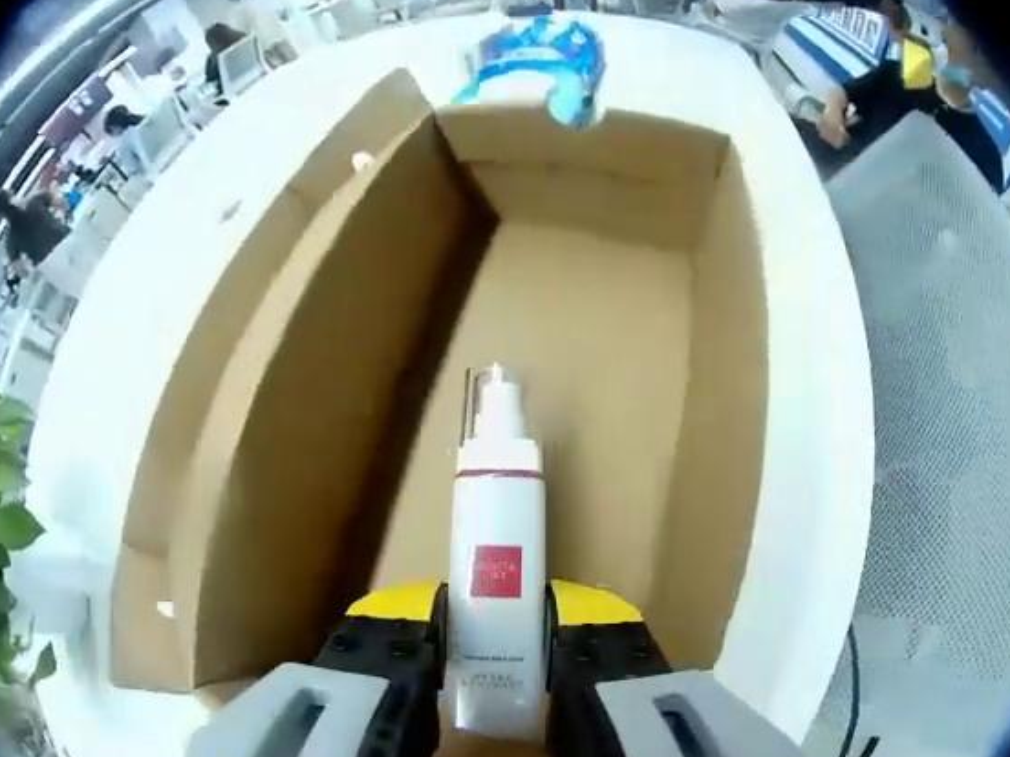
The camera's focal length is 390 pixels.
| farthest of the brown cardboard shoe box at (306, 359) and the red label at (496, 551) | The brown cardboard shoe box |
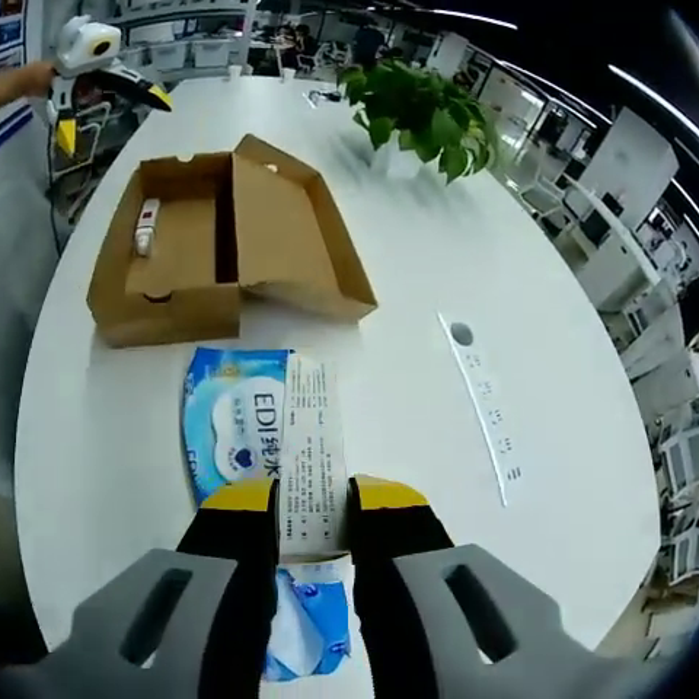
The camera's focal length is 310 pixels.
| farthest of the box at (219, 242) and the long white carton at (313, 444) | The box |
